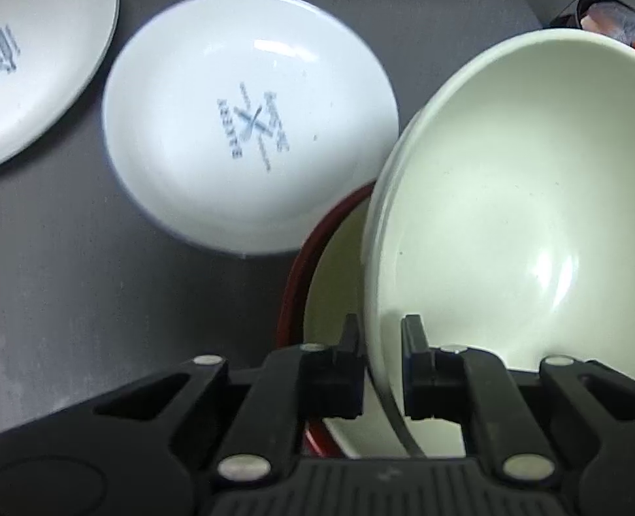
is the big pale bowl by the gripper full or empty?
it looks empty.
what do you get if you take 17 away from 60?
60 minus 17 is 43.
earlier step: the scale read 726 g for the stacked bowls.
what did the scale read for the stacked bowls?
726 g
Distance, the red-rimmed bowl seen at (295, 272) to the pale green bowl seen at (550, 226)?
The distance is about 105 millimeters.
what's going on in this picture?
a black gripper is reaching over the edge of a pale bowl, with white dishes and a red-rimmed piece on a grey surface nearby.
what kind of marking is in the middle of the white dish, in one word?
lettering
